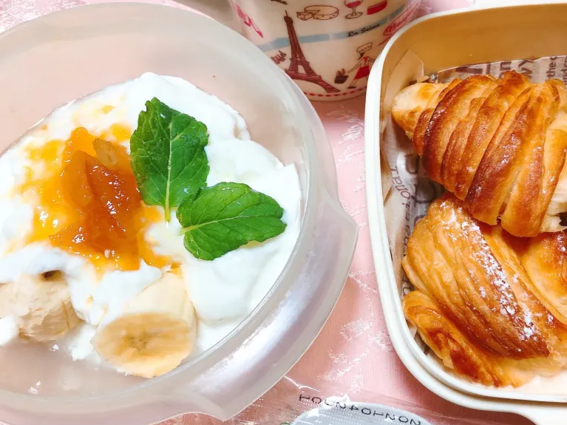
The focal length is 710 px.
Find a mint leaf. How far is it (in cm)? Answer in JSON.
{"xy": [168, 156], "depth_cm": 24.9}
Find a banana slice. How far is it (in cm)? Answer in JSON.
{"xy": [150, 330], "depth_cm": 23.7}
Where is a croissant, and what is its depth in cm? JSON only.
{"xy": [504, 298], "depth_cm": 24.7}
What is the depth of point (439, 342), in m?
0.245
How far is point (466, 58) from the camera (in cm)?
29.4
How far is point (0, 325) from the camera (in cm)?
24.3
